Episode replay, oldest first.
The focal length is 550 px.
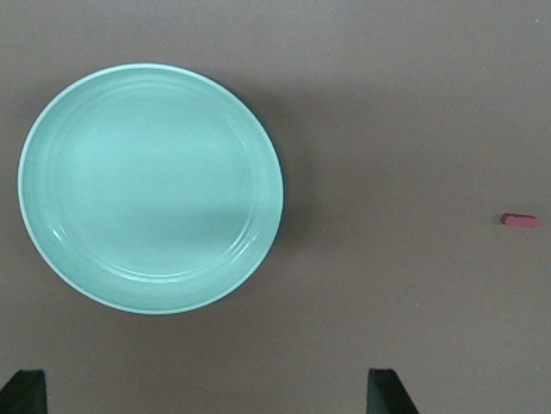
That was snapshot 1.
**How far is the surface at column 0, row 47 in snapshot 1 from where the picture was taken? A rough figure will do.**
Estimated at 38 cm.

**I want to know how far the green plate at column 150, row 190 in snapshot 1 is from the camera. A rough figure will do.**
Somewhere near 43 cm.

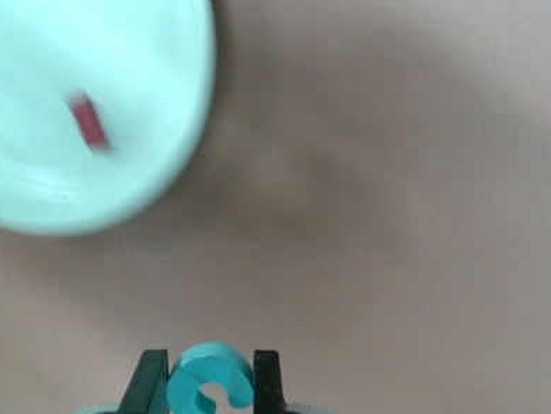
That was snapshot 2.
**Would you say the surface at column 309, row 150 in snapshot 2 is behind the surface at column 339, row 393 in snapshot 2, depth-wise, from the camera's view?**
No

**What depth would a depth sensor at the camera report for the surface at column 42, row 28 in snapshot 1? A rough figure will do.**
I'd say 38 cm.

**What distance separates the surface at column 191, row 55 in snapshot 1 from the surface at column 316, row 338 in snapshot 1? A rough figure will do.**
Roughly 26 cm in a straight line.

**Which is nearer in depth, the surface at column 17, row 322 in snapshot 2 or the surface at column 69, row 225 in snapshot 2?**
The closer one is the surface at column 69, row 225 in snapshot 2.

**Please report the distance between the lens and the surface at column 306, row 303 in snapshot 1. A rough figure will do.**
Around 47 cm.

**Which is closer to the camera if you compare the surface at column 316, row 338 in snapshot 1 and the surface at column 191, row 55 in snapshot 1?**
The surface at column 191, row 55 in snapshot 1 is nearer.

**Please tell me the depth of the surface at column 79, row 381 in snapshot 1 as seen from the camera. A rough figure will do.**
Depth: 48 cm.

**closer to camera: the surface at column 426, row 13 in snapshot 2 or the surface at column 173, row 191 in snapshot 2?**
The surface at column 426, row 13 in snapshot 2 is closest.

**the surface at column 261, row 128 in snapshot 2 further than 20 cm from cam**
Yes

